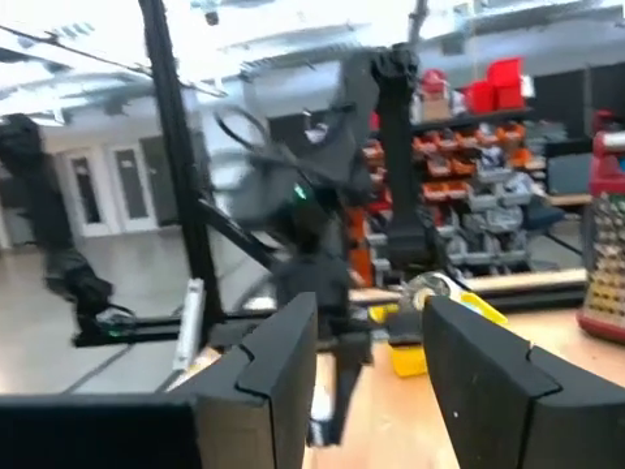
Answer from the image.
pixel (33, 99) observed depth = 4.87 m.
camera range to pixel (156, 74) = 0.66 m.
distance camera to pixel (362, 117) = 0.48 m.
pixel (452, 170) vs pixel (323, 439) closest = Pixel (323, 439).
